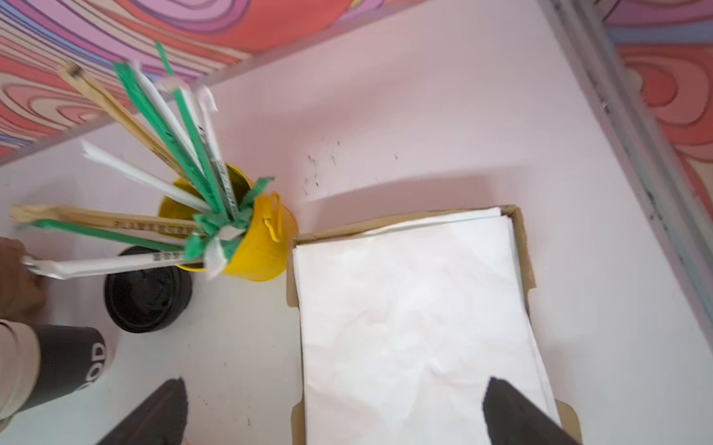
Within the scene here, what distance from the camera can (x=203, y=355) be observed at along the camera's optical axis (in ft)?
1.202

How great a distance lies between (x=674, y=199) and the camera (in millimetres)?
358

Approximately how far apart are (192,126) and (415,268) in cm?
22.4

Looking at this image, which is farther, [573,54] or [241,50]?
[241,50]

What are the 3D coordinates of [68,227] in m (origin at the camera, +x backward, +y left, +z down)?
(-0.218, 0.208, 0.004)

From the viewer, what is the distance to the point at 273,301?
0.368m

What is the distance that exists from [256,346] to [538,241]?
1.037 feet

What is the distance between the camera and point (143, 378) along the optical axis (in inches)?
14.64

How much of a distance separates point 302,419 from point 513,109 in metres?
0.373

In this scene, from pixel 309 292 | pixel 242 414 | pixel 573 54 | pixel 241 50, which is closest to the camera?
pixel 309 292

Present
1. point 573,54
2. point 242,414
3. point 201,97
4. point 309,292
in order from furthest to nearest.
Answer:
point 573,54
point 242,414
point 309,292
point 201,97

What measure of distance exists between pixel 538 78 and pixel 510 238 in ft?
0.642

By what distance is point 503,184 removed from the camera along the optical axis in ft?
1.162

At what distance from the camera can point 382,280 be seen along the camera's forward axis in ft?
1.024

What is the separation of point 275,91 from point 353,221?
0.208 meters

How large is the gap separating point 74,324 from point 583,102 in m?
0.664

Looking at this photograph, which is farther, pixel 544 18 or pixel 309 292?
pixel 544 18

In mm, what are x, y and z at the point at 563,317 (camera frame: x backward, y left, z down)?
(-318, -192, 82)

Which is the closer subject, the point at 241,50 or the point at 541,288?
the point at 541,288

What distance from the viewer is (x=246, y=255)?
28.8cm

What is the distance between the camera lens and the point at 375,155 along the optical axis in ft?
1.266

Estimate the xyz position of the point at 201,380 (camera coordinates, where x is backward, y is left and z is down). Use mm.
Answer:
(-360, 178, 168)

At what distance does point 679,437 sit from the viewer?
11.29 inches
